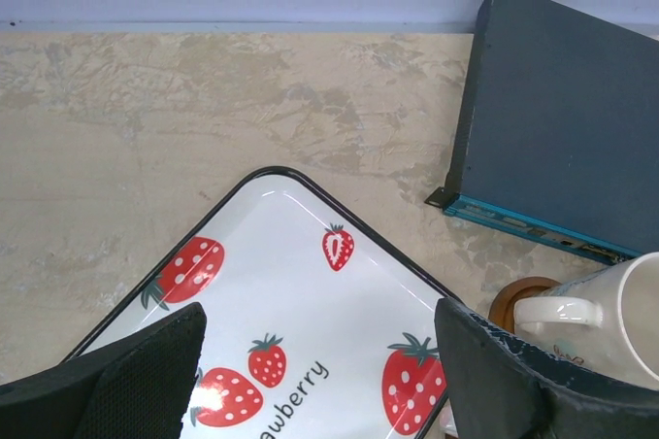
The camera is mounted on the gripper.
> After a 10 inches push forward along its pointing axis, is the end effector still shy of the strawberry tray at (315, 291)? (yes/no)
no
